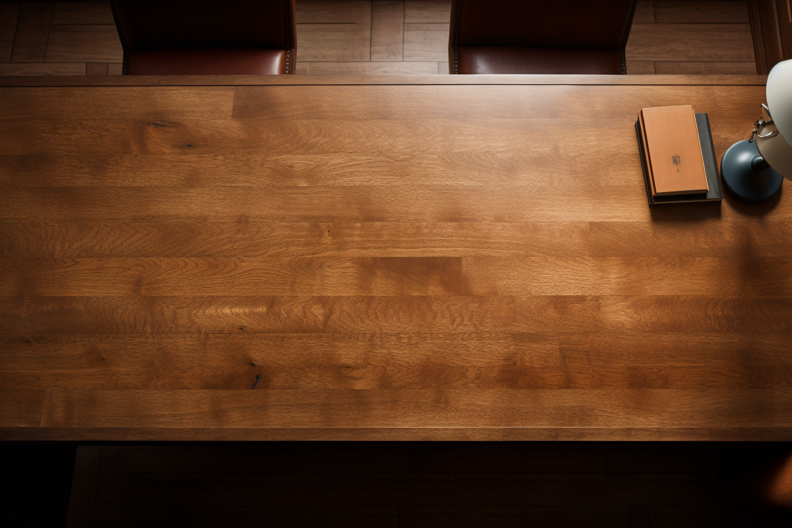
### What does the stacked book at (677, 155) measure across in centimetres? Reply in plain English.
The estimated width of the stacked book at (677, 155) is 16 cm.

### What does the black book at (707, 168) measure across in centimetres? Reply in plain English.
The estimated width of the black book at (707, 168) is 18 cm.

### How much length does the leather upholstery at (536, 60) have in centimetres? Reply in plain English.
Measured end to end, the leather upholstery at (536, 60) is approximately 46 cm.

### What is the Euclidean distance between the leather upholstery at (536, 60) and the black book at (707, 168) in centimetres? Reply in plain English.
The leather upholstery at (536, 60) and the black book at (707, 168) are 59 cm apart.

